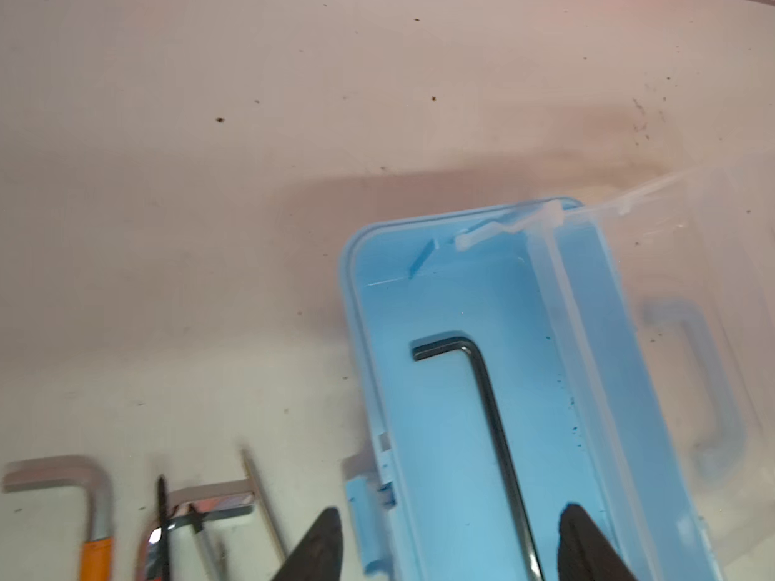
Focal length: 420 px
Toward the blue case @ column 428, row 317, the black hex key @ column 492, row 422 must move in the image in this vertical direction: up.
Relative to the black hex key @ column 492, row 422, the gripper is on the left.
